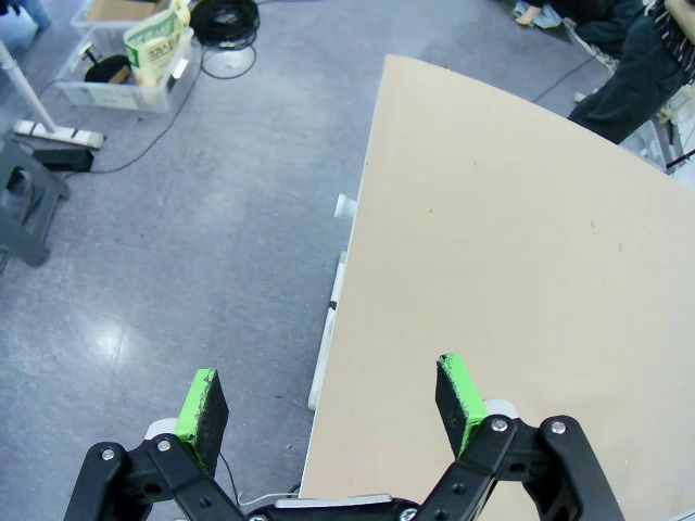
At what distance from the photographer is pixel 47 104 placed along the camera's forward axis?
54.37 inches

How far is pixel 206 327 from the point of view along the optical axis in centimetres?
123.5

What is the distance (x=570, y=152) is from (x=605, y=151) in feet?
0.286

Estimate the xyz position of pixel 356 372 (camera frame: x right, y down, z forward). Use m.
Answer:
(0.009, 0.099, 0.355)

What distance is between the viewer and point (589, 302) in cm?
42.2

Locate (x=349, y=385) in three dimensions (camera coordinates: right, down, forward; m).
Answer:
(0.002, 0.110, 0.351)

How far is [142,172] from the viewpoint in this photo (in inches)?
53.15

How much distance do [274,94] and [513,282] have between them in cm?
141.1

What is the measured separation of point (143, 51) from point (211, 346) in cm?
106.6

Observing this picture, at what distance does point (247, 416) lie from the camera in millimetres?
1175

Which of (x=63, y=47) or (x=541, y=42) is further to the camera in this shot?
(x=541, y=42)

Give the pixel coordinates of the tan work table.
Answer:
(522,272)

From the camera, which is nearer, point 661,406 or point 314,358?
point 661,406

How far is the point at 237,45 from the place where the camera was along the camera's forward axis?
1567 mm

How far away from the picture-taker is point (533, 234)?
0.433m

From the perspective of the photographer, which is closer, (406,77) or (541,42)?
(406,77)

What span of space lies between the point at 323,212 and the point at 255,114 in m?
0.510

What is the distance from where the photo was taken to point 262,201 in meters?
1.379
